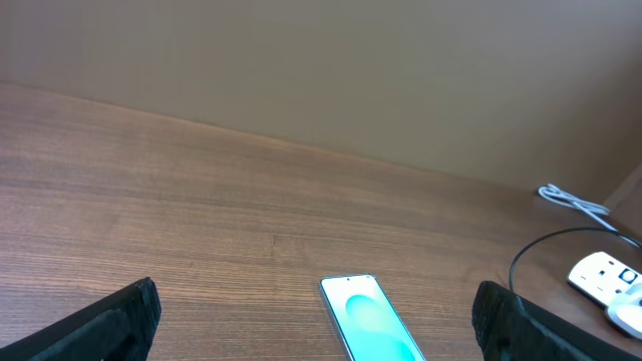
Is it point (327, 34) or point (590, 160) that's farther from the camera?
point (590, 160)
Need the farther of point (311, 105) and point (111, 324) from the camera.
point (311, 105)
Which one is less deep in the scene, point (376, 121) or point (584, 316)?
point (584, 316)
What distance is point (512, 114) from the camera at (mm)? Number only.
698
